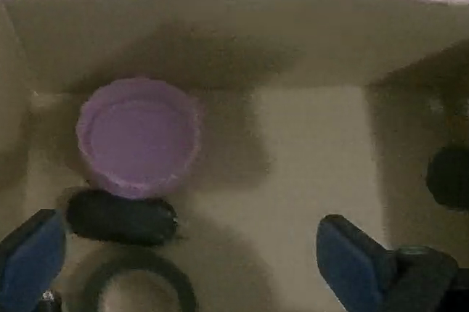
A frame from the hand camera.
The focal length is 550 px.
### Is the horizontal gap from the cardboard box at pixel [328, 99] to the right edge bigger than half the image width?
No.

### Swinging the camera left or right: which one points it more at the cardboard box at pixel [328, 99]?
Right.

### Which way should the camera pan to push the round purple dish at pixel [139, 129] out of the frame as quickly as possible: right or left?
Right.

